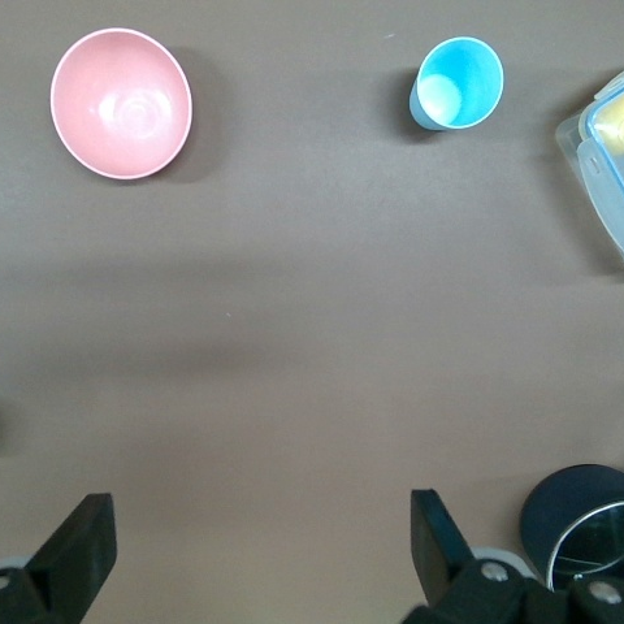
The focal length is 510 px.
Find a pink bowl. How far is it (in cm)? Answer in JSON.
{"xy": [120, 96], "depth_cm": 50.4}
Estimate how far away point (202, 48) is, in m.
0.509
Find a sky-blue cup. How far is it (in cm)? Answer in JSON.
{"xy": [458, 85], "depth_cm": 50.5}
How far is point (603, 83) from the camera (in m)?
0.512
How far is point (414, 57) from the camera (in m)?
0.509
